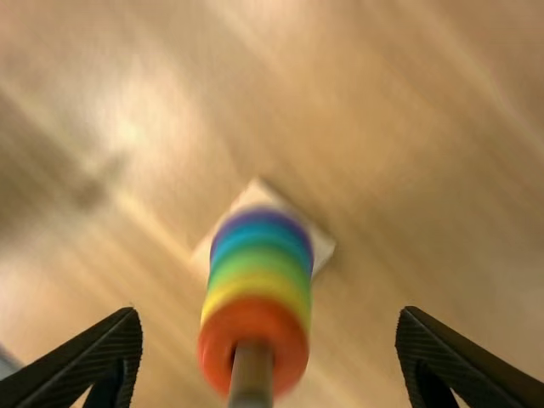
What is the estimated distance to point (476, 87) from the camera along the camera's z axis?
260mm

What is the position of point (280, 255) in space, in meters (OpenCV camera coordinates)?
(0.008, 0.027, 0.176)

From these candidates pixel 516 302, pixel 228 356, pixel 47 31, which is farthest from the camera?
pixel 516 302

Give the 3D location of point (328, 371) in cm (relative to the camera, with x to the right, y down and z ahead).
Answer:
(5.6, 15.0, 29.7)

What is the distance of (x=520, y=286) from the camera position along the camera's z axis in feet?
0.94

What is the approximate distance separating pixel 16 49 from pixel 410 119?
314 millimetres

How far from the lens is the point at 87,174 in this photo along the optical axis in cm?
26.9

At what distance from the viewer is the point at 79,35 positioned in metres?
0.25

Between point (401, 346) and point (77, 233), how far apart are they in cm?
27.0

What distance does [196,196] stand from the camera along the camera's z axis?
272mm

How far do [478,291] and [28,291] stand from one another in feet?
1.29

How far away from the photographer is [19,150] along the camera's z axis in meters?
0.27

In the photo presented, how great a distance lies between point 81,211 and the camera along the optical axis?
0.27m

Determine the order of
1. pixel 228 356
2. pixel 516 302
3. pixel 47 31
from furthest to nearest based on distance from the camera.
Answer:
pixel 516 302, pixel 47 31, pixel 228 356

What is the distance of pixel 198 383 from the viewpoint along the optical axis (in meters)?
0.30

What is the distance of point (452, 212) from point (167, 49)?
26.7 cm

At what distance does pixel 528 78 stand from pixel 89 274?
0.39 meters

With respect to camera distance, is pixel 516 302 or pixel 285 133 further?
pixel 516 302

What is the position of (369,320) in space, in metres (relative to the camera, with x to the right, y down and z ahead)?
(0.091, 0.101, 0.290)

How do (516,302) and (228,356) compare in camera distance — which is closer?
(228,356)

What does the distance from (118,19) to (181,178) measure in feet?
0.43

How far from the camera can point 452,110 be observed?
0.26 m

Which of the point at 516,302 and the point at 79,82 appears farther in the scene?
the point at 516,302
